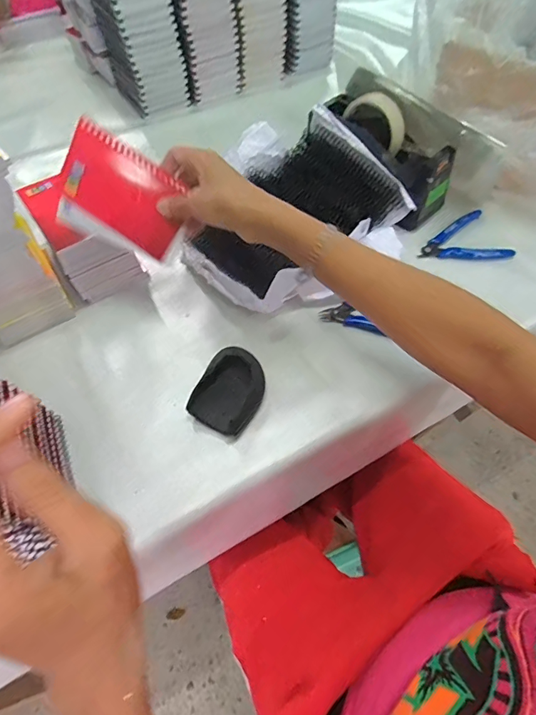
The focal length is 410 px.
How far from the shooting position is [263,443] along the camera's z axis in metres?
0.408

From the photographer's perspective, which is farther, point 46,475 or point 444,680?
point 444,680

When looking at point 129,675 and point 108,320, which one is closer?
point 129,675

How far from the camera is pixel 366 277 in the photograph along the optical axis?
349 mm

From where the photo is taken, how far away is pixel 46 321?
1.590ft

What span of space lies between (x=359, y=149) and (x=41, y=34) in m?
0.790

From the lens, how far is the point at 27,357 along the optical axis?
0.453 meters

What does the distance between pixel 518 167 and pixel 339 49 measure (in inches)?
20.94

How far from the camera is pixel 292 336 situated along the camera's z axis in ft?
1.555

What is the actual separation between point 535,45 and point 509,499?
993 mm

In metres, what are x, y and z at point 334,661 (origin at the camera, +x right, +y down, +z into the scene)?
(0.069, 0.316, 0.430)

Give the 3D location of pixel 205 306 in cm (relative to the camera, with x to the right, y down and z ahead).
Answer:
(-7.5, -6.1, 49.7)

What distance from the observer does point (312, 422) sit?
0.420 metres

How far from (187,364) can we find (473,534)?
1.232 ft

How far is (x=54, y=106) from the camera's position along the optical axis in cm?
72.9

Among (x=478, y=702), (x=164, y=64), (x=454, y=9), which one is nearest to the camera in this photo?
(x=478, y=702)

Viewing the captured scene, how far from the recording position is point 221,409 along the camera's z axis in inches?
16.28

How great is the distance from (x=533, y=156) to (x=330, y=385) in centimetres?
36.7

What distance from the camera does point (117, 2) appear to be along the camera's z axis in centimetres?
58.0

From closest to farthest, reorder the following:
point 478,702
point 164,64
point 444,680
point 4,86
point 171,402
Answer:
point 478,702 < point 444,680 < point 171,402 < point 164,64 < point 4,86

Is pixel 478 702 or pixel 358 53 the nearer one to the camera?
pixel 478 702

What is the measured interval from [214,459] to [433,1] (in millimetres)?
596

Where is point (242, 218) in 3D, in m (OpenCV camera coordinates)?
(-0.022, -0.123, 0.365)
